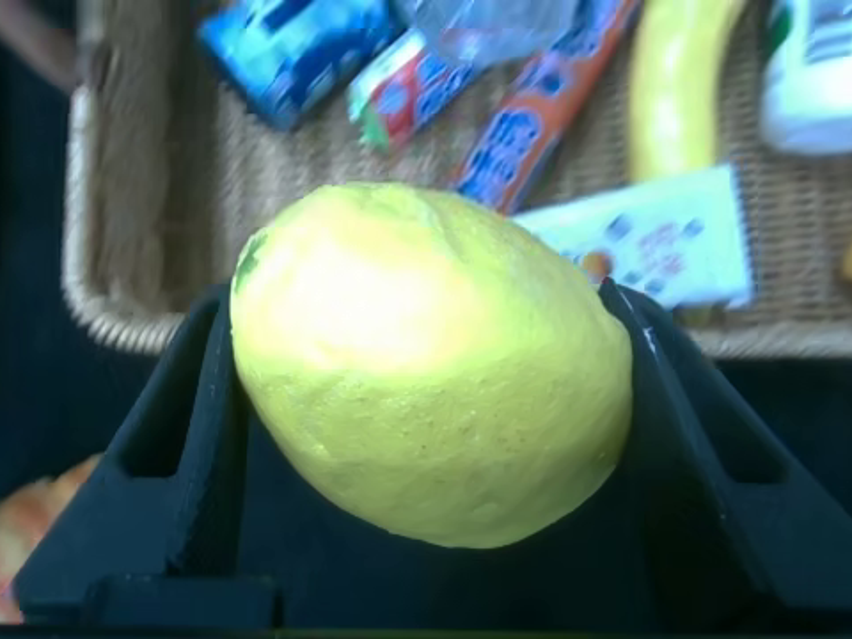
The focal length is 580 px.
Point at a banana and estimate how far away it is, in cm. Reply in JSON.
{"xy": [682, 80], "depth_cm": 21.8}
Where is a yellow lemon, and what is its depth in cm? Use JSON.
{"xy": [433, 364], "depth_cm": 8.3}
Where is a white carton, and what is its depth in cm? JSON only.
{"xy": [655, 240], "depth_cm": 18.9}
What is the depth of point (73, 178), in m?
0.19
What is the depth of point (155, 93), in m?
0.24
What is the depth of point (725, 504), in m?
0.07
